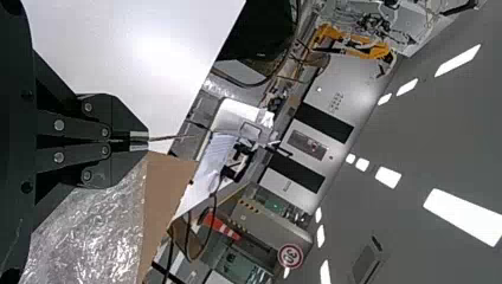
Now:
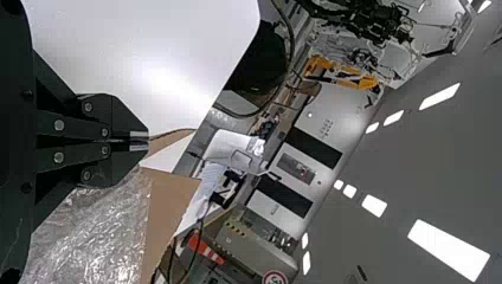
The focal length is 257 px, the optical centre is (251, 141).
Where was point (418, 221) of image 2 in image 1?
[434, 191]
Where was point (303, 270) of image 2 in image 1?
[318, 243]
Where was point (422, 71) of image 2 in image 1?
[437, 35]
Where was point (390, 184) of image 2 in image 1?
[404, 154]
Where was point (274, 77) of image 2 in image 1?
[279, 41]
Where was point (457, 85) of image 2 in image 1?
[477, 47]
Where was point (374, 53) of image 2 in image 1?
[386, 18]
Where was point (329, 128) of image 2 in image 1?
[339, 101]
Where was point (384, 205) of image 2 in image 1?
[398, 176]
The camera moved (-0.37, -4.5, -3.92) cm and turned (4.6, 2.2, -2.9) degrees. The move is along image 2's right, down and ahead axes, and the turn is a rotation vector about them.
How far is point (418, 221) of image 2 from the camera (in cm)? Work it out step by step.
Same point in image 1: (434, 191)
Lens distortion: small
Without the rotation = (434, 191) rotated by (-4.6, -2.2, 2.9) degrees = (420, 220)
Disparity in x = 420 − 418 = 2 px, too small to triangulate
Depth ≈ 318.6 cm
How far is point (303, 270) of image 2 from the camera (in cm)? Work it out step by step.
Same point in image 1: (318, 243)
Lens distortion: small
Without the rotation = (318, 243) rotated by (-4.6, -2.2, 2.9) degrees = (304, 270)
Disparity in x = 304 − 303 = 1 px, too small to triangulate
Depth ≈ 698.8 cm
